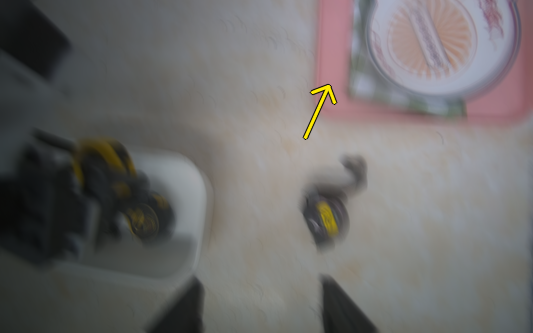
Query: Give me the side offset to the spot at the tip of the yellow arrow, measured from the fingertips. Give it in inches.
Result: Right: 4.0 in.
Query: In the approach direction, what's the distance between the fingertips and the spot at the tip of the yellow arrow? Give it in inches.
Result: 10.4 in.
